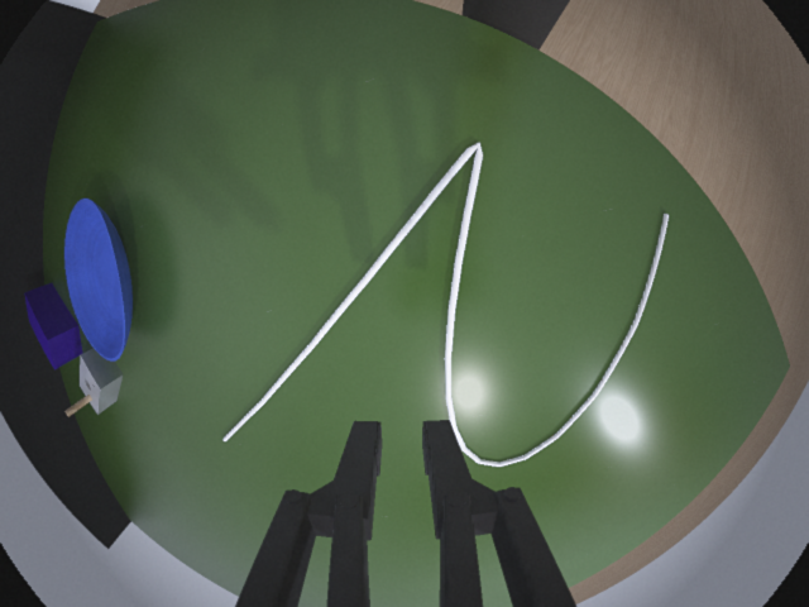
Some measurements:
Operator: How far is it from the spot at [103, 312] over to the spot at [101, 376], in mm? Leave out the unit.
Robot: 80
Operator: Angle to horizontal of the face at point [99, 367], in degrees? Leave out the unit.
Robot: 90
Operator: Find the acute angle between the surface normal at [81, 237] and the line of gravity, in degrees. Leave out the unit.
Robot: 43
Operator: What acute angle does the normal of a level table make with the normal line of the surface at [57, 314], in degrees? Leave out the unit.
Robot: 90
